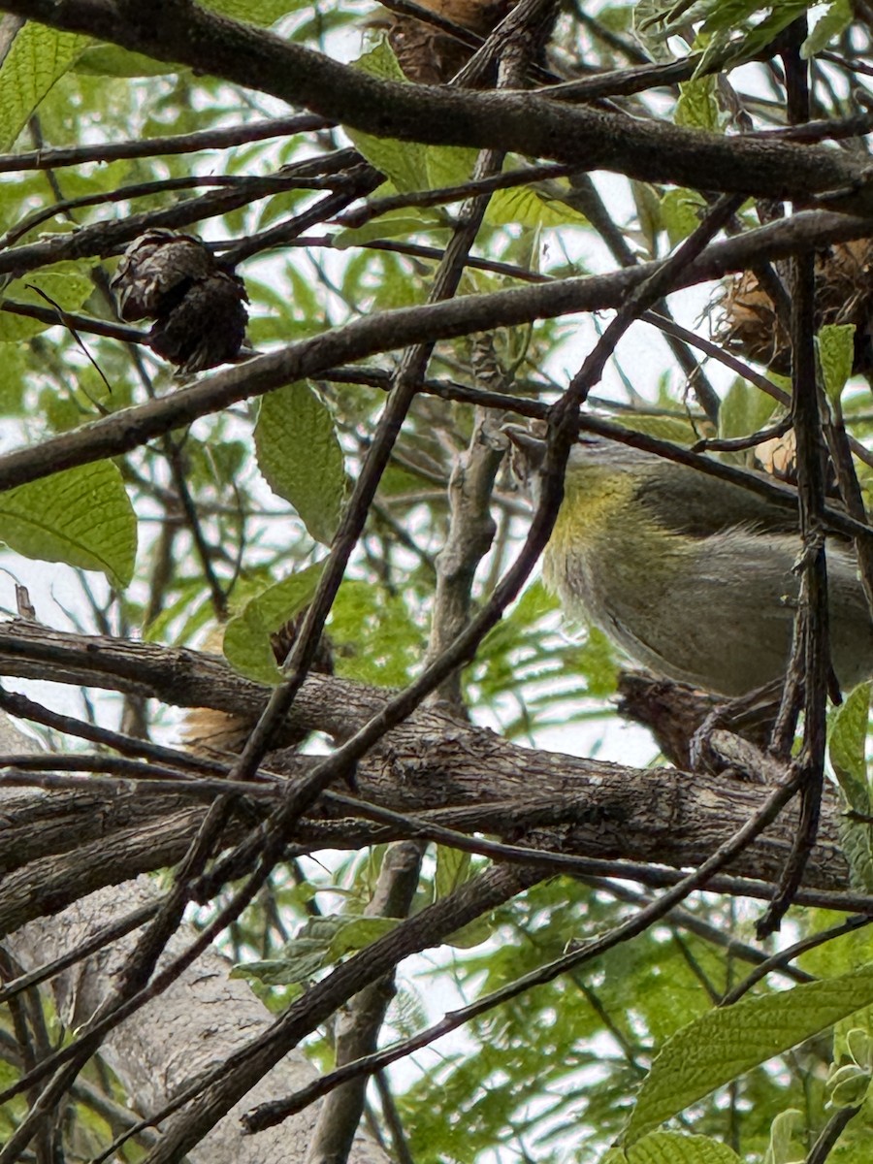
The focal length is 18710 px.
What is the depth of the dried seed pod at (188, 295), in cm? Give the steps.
Opposite edges: (129, 245), (237, 356)
Real size ≈ 2.8 cm
Size in pixels = √((237 − 129)² + (356 − 245)²) = 155 px
Distance from the camera = focal length × real size ÷ size in pixels = 18710 × 2.8 ÷ 155 = 338.0 cm
